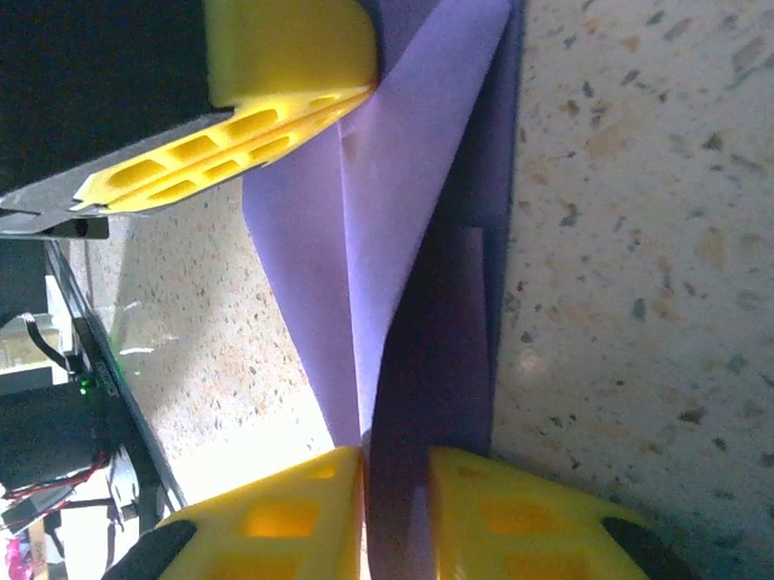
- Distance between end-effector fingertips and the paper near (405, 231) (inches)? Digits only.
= 1.8
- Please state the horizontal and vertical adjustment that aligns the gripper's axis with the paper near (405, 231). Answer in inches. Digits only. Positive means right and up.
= [0.1, 1.7]
